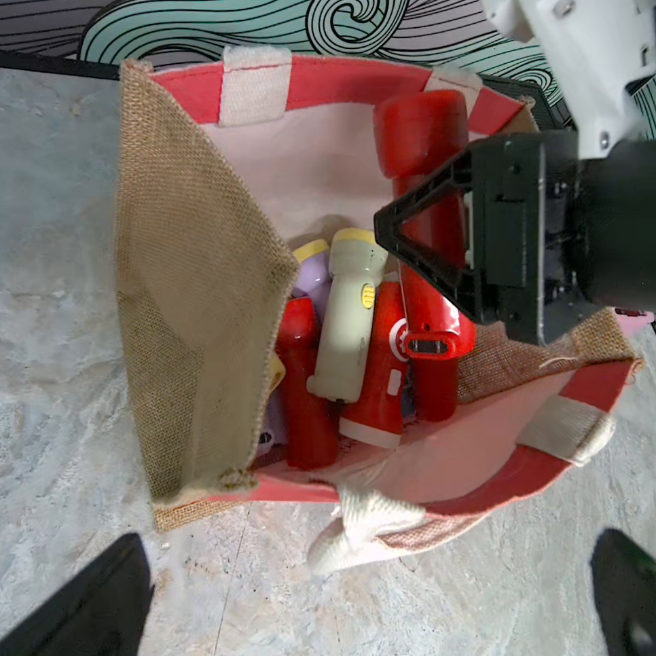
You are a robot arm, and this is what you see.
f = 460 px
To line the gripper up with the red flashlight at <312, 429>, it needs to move 4.2 cm left.
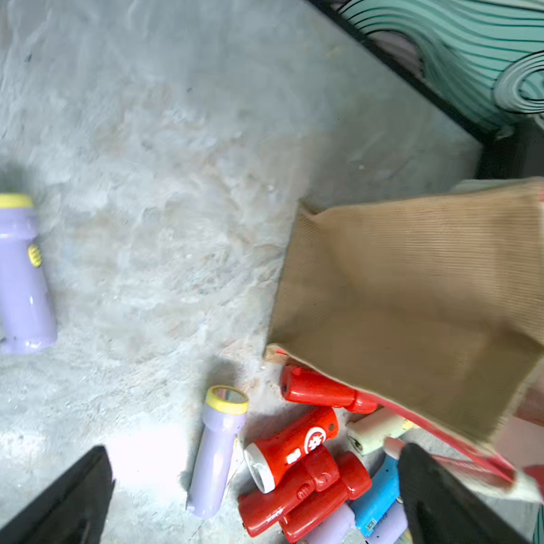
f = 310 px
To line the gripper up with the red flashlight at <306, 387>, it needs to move 6.1 cm right.
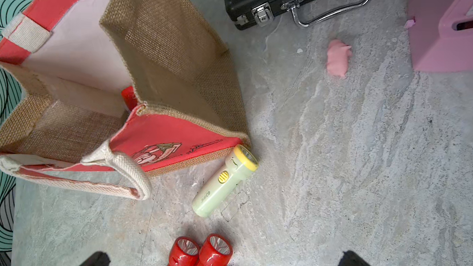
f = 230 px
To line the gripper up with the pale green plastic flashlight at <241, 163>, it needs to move 3.2 cm right.
